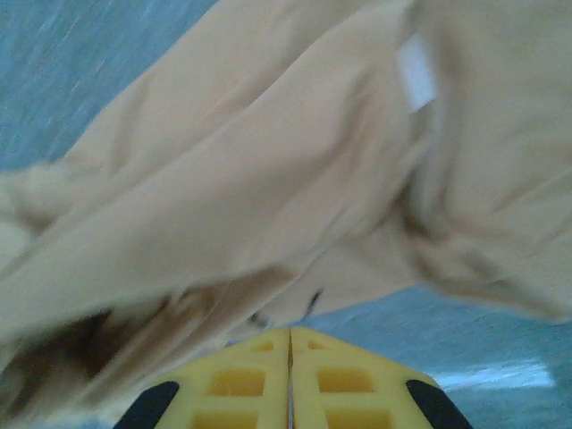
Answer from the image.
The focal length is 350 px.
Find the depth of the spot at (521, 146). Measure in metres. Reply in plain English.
About 0.154 meters.
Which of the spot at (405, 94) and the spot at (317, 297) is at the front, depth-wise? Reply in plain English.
It's the spot at (405, 94).
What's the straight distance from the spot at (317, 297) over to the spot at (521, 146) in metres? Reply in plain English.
My estimate is 0.132 meters.
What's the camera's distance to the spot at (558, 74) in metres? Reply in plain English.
0.144 meters, roughly.
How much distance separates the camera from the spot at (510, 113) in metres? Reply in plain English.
0.153 meters, roughly.
